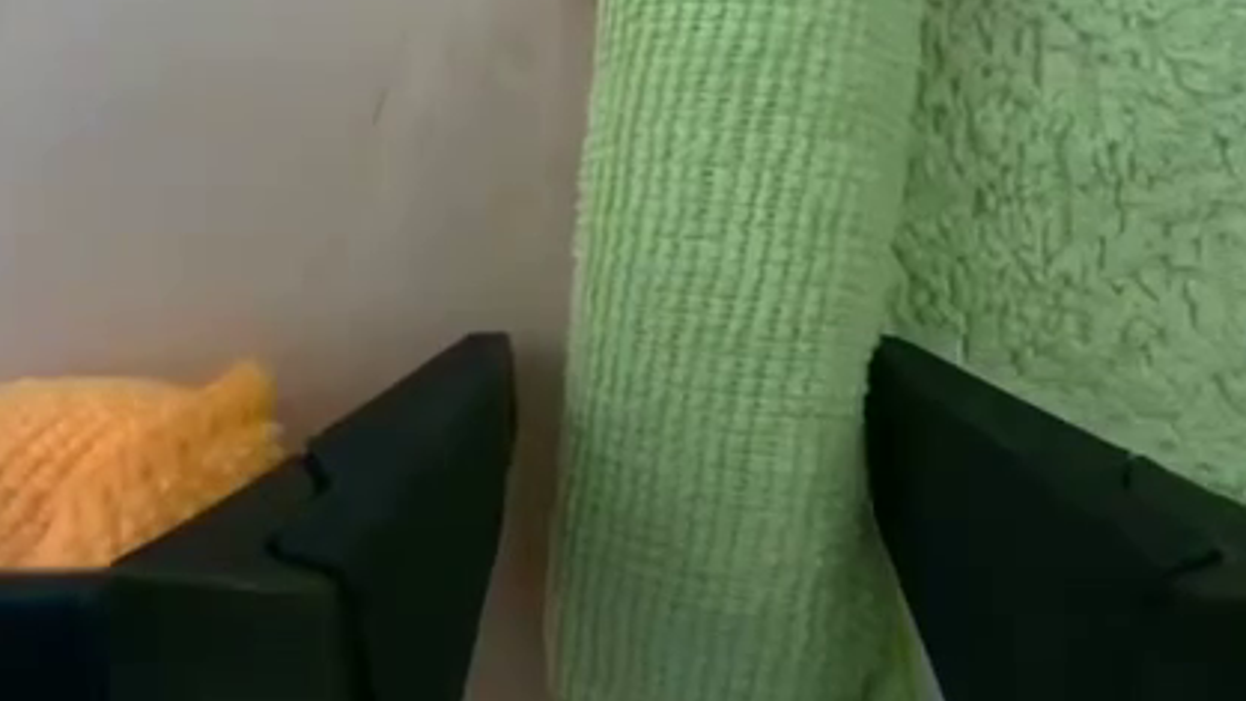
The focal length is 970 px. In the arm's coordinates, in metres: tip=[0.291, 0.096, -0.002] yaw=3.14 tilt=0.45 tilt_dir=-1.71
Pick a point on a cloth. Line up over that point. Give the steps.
Cloth: pixel (1068, 79)
Spot straight below the gripper: (684, 375)
Offset right in the picture ≈ 0.045 m
Offset up in the picture ≈ 0.033 m
Picture right, in the arm's axes = (cos(yaw), sin(yaw)) = (cos(3.14), sin(3.14)) = (-1.000, 0.002)
Picture up, in the arm's axes = (-sin(yaw), cos(yaw)) = (-0.002, -1.000)
Move = offset right × picture right + offset up × picture up = 0.045 × (-1.000, 0.002) + 0.033 × (-0.002, -1.000) = (-0.045, -0.033) m
Target = tip + move = (0.291, 0.096) + (-0.045, -0.033) = (0.246, 0.063) m
Length of the move = √((-0.045)² + (-0.033)²) = 0.056 m
Lined up already (within 0.02 m)? 0.056 ≥ 0.02, so no
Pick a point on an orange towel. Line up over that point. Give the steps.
Orange towel: pixel (40, 469)
Spot straight below the gripper: (684, 375)
Offset right in the picture ≈ -0.060 m
Offset up in the picture ≈ -0.006 m
Picture right, in the arm's axes = (cos(yaw), sin(yaw)) = (cos(3.14), sin(3.14)) = (-1.000, 0.002)
Picture up, in the arm's axes = (-sin(yaw), cos(yaw)) = (-0.002, -1.000)
Move = offset right × picture right + offset up × picture up = -0.060 × (-1.000, 0.002) + (-0.006) × (-0.002, -1.000) = (0.060, 0.006) m
Target = tip + move = (0.291, 0.096) + (0.060, 0.006) = (0.351, 0.102) m
Length of the move = √(0.060² + 0.006²) = 0.060 m
Lined up already (within 0.02 m)? 0.060 ≥ 0.02, so no
